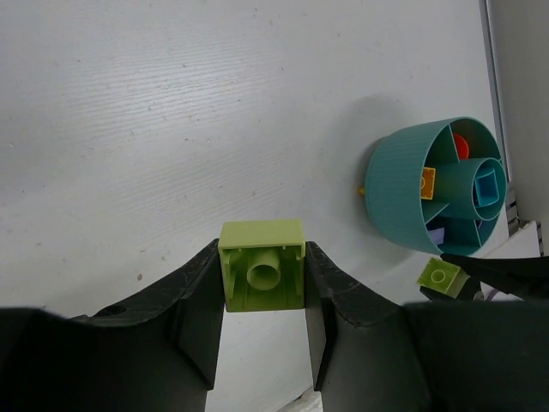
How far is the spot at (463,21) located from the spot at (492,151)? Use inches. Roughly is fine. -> approx. 9 in
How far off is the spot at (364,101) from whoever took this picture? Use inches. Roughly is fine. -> approx. 16 in
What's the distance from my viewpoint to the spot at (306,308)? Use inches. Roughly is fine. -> approx. 5 in
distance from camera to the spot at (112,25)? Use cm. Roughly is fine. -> approx. 26 cm
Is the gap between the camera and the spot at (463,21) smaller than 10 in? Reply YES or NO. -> NO
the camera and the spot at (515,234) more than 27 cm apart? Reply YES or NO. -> YES
